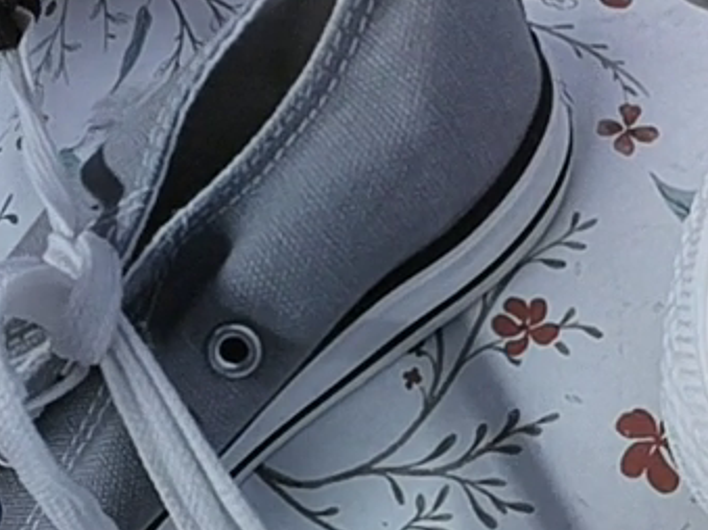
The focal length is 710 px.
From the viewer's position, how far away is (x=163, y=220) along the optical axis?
11.2 cm

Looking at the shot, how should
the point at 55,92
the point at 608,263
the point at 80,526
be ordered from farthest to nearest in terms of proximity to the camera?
the point at 55,92 > the point at 608,263 > the point at 80,526

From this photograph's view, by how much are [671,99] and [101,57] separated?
0.177 metres

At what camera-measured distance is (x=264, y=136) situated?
0.106 metres

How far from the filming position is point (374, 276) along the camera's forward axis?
0.384ft

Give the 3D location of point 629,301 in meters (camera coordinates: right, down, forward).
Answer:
(0.054, 0.006, 0.132)

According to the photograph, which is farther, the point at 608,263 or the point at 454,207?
the point at 608,263

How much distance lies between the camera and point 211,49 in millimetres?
111

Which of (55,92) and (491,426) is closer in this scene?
(491,426)

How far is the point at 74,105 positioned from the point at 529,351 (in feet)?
0.551

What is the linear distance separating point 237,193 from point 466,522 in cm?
7.4

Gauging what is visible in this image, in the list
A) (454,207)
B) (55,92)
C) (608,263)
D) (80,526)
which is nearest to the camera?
(80,526)

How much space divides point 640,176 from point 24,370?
0.123 metres

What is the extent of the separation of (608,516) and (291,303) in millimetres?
69

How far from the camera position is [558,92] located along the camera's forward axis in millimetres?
150

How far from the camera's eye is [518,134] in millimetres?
119

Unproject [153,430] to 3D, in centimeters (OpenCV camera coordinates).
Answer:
(-2.8, 2.2, 9.3)

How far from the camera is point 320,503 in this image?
14.0cm

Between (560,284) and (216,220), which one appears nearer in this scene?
(216,220)

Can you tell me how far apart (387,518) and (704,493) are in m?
0.064

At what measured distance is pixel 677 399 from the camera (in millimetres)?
93

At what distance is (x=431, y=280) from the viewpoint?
126 mm

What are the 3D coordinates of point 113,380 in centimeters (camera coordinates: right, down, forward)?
(-3.4, 1.6, 9.6)
